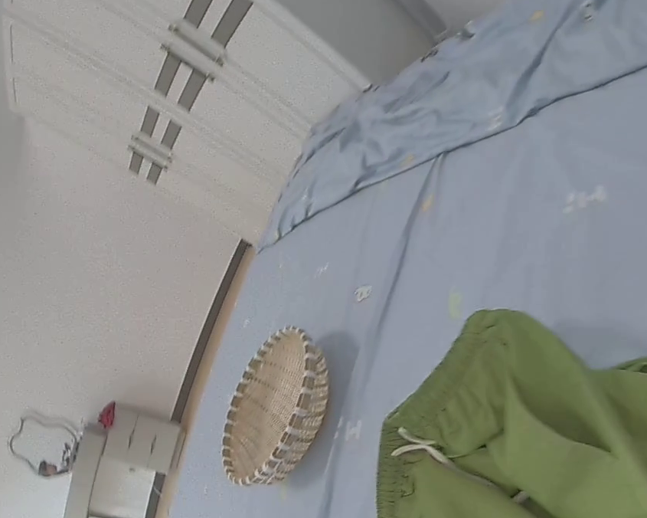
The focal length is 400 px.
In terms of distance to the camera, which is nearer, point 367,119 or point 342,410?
point 342,410

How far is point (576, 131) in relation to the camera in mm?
462

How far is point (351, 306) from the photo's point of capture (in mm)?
702

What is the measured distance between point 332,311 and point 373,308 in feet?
0.443

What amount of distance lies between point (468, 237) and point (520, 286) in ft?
0.455

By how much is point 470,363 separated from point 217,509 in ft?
2.513

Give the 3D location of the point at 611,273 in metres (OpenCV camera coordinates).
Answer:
(0.268, 0.001, 0.313)

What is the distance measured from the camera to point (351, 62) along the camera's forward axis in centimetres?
132.3

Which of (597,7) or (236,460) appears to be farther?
(236,460)

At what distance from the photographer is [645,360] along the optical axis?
23.4 cm

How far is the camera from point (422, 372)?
1.518 feet

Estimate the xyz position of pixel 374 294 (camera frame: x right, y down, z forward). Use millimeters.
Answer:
(82, 57, 652)

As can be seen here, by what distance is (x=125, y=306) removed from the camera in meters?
3.200

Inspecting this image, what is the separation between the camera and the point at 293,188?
4.305ft

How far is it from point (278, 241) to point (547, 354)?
1147mm

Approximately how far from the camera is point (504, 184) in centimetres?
52.6

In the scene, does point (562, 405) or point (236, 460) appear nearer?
point (562, 405)

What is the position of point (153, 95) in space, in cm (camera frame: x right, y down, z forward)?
(-75.8, -71.8, 176.4)

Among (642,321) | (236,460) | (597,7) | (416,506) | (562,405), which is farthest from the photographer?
(236,460)

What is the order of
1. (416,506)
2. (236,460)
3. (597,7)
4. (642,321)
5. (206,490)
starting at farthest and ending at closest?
(206,490) > (236,460) > (597,7) > (416,506) > (642,321)

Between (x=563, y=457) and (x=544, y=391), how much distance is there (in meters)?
0.049

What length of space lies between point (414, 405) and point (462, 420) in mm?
48

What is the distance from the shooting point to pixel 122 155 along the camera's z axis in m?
2.258
